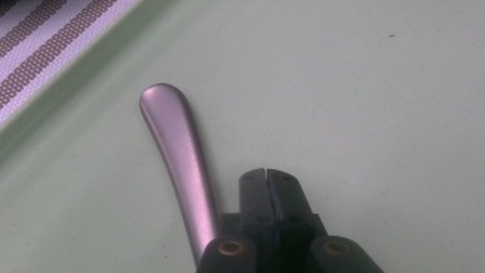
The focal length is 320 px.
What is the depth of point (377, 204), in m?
0.115
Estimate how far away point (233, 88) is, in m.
0.134
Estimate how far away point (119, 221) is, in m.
0.118
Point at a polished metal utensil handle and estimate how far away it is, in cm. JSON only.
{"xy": [175, 150], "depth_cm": 12.3}
